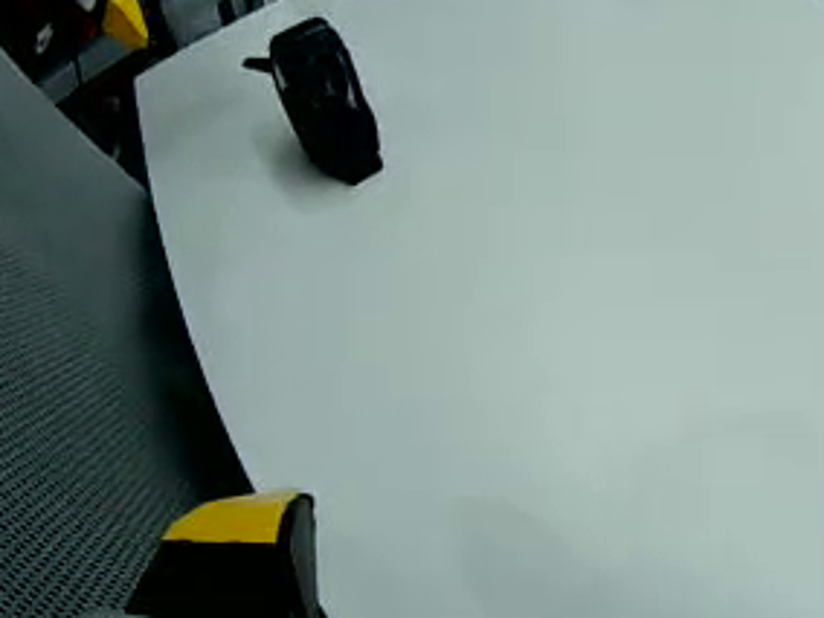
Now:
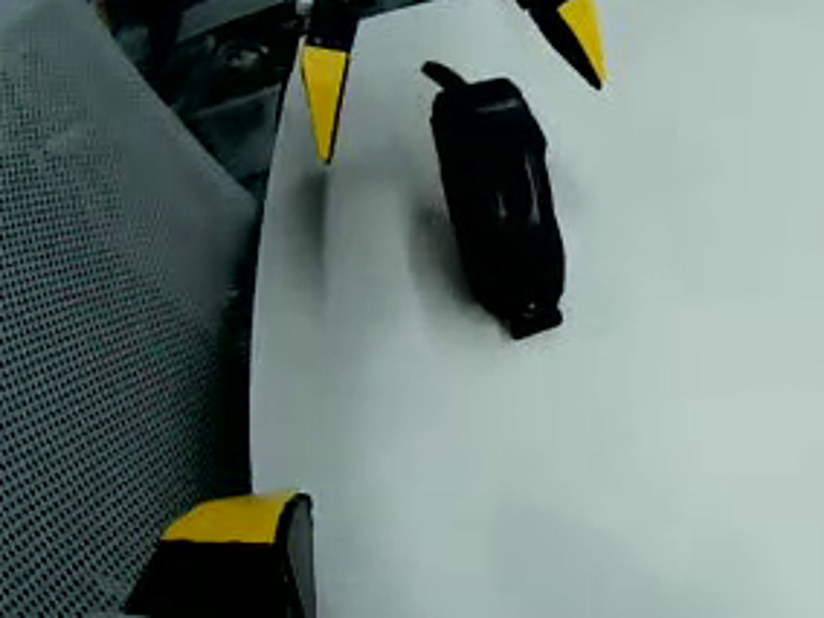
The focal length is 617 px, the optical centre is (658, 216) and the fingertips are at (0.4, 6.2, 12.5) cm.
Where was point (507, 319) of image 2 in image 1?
[340, 177]
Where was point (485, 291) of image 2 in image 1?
[322, 162]
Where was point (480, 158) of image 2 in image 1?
[306, 63]
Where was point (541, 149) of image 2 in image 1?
[345, 55]
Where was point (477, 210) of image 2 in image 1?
[309, 94]
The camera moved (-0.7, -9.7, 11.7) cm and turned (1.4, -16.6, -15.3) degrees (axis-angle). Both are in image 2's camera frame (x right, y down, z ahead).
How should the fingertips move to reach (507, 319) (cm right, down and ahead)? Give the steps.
In image 1: (340, 177)
Lens distortion: too large to triangulate
Depth by eye ≈ 26.3 cm
Right of the camera ≈ -6.6 cm
Down from the camera ≈ 4.5 cm
From the fingertips = (right, down, depth) - fingertips = (-6.6, 4.5, 26.3) - (0.4, 6.2, 12.5) = (-7.0, -1.7, 13.8) cm
Between the fingers? no
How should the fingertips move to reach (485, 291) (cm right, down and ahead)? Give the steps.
In image 1: (322, 162)
Lens distortion: too large to triangulate
Depth by eye ≈ 25.7 cm
Right of the camera ≈ -7.4 cm
Down from the camera ≈ 3.2 cm
From the fingertips = (right, down, depth) - fingertips = (-7.4, 3.2, 25.7) - (0.4, 6.2, 12.5) = (-7.8, -3.0, 13.2) cm
Between the fingers? no
